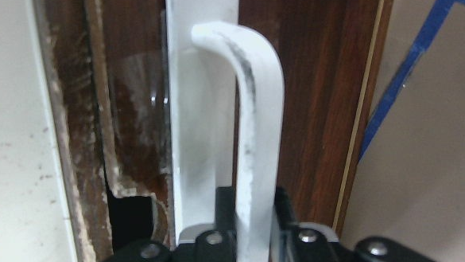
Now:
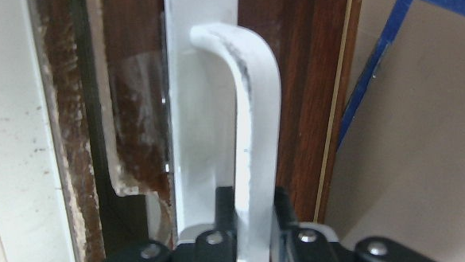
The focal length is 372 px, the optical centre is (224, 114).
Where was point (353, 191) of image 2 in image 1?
[375, 205]
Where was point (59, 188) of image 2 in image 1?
[67, 218]
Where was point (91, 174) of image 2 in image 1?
[105, 202]
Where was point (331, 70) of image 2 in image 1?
[358, 78]
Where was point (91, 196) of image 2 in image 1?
[104, 226]
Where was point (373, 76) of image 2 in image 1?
[404, 85]
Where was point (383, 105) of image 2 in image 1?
[413, 116]
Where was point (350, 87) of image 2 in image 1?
[376, 96]
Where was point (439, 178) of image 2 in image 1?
out of view
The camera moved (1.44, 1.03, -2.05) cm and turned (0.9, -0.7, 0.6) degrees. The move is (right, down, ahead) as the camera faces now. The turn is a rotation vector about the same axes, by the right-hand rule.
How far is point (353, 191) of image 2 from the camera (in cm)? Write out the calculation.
In image 1: (375, 205)
Lens distortion: small
With the camera's turn undone = (375, 205) rotated by (-0.9, 0.7, -0.6) degrees = (382, 210)
Shift in x = 382 − 353 = 29 px
Pixels from centre = 382 − 224 = 158 px
Depth = (focal length × move right − pixels from centre × move ahead) ÷ shift = (372 × 1.44 − 158 × (-2.05)) ÷ 29 = (535.68 − (-323.9)) ÷ 29 = 859.58 ÷ 29 = 29.6 cm
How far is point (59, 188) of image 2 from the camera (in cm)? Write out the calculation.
In image 1: (67, 218)
Lens distortion: small
With the camera's turn undone = (67, 218) rotated by (-0.9, 0.7, -0.6) degrees = (73, 225)
Shift in y = 225 − 188 = 37 px
Pixels from centre = 225 − 114 = 111 px
Depth = (focal length × move down − pixels from centre × move ahead) ÷ shift = (372 × 1.03 − 111 × (-2.05)) ÷ 37 = (383.16 − (-227.55)) ÷ 37 = 610.71 ÷ 37 = 16.5 cm
